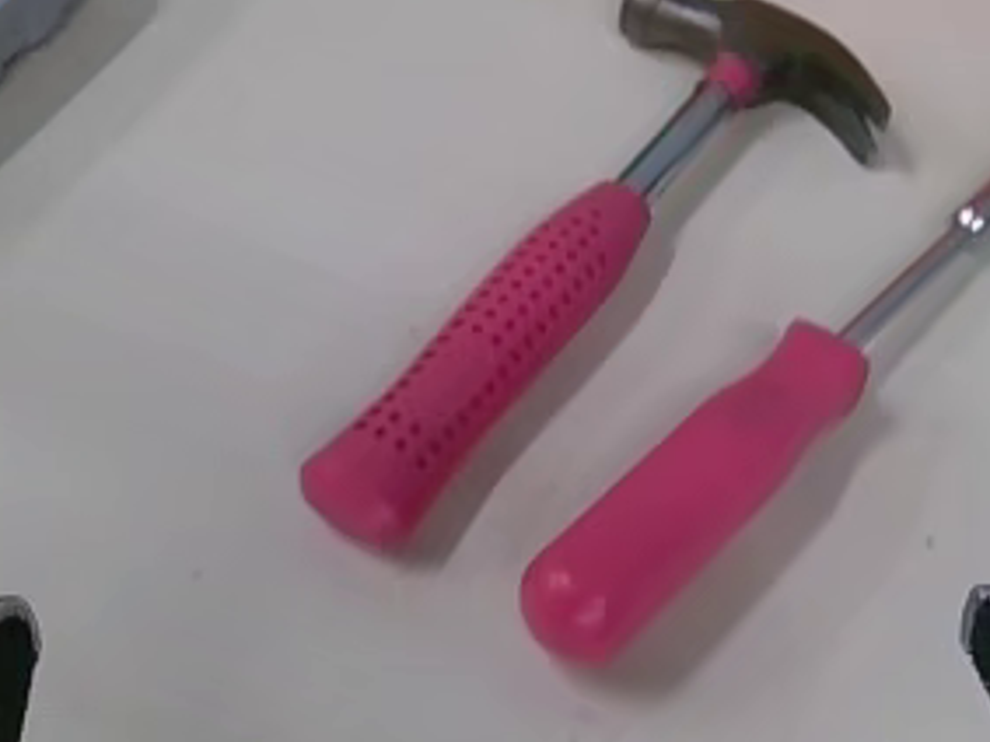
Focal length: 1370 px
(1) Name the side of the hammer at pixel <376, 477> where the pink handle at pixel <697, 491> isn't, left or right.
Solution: Left
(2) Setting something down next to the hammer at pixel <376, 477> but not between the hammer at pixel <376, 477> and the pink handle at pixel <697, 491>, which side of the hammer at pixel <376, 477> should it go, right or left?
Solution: Left
